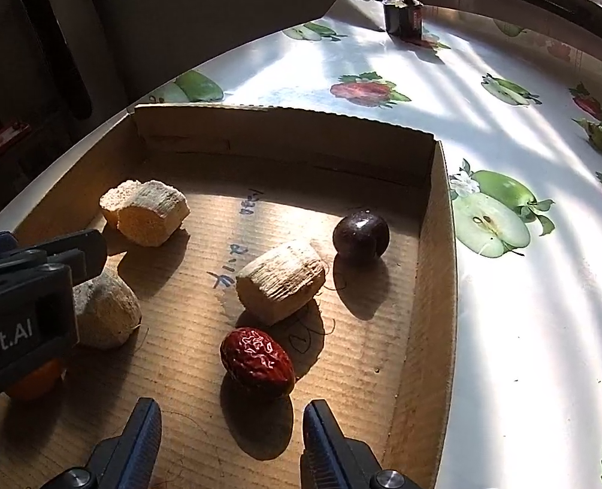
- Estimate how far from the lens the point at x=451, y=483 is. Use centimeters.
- 10.9 cm
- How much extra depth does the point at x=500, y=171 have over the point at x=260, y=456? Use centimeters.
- 12.6 cm
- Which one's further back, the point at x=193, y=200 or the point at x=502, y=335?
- The point at x=193, y=200
